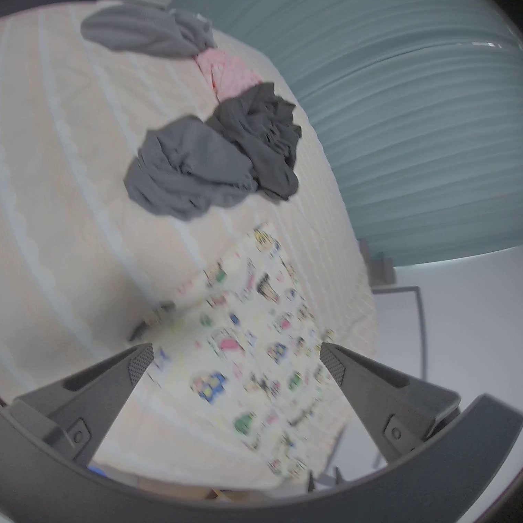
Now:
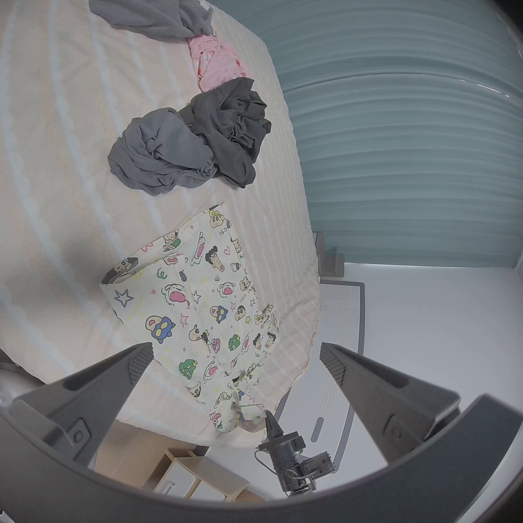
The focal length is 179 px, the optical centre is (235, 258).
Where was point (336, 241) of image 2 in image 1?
[381, 246]
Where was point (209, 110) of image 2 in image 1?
[236, 116]
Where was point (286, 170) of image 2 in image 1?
[321, 177]
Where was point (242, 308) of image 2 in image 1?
[301, 340]
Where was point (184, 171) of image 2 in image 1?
[219, 187]
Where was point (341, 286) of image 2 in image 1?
[396, 294]
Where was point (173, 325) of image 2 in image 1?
[225, 378]
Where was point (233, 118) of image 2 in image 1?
[264, 123]
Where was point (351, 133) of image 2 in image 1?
[376, 127]
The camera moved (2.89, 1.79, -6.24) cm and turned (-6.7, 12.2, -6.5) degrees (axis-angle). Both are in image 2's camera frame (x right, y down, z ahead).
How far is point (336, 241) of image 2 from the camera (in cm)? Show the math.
In image 1: (381, 246)
Lens distortion: too large to triangulate
Depth by eye ≈ 171.5 cm
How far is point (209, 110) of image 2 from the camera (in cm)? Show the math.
In image 1: (236, 116)
Lens distortion: too large to triangulate
Depth by eye ≈ 26.3 cm
